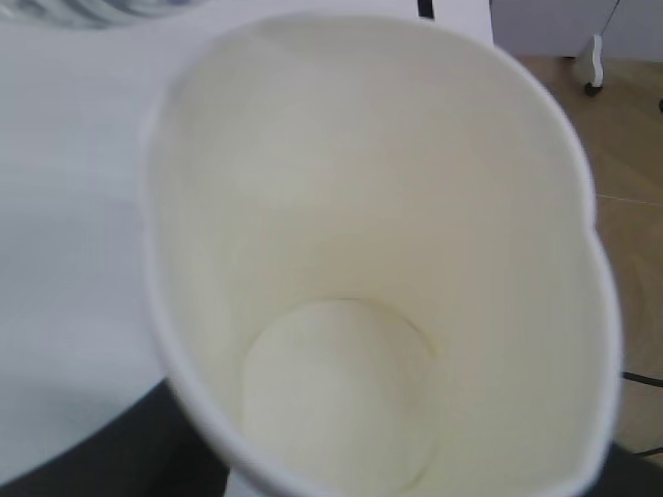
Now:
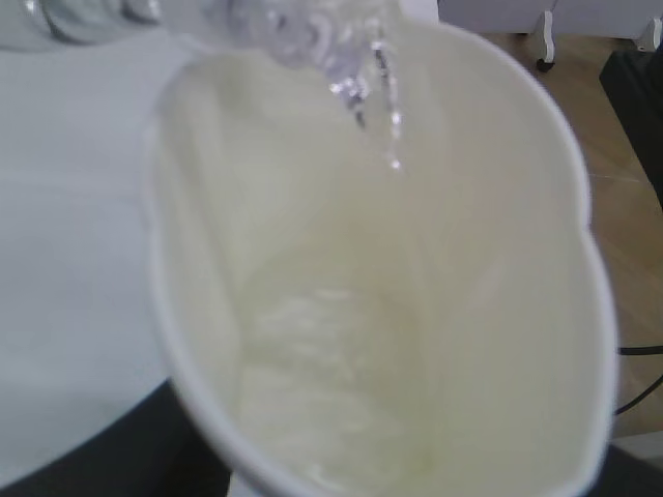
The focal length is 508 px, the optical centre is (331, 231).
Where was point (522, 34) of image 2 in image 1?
[570, 58]
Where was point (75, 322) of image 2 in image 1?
[138, 328]
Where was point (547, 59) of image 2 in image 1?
[595, 83]
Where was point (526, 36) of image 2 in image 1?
[574, 60]
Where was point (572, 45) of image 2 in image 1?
[624, 70]
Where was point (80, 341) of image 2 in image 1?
[142, 346]
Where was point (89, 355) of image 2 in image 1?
[150, 360]
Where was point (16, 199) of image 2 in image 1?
[86, 208]
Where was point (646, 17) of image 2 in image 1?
out of view
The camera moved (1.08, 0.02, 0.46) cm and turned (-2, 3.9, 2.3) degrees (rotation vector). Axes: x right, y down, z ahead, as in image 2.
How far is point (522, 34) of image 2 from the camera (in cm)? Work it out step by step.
Same point in image 1: (570, 58)
Lens distortion: small
Corrected for the turn = (570, 58) rotated by (2, -3.9, -2.3) degrees = (524, 35)
Parallax in x = 524 - 522 = 2 px, too small to triangulate
Estimated depth ≈ 201.6 cm
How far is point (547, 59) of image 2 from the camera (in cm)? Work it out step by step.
Same point in image 1: (595, 83)
Lens distortion: small
Corrected for the turn = (595, 83) rotated by (2, -3.9, -2.3) degrees = (549, 59)
Parallax in x = 549 - 547 = 2 px, too small to triangulate
Estimated depth ≈ 187.3 cm
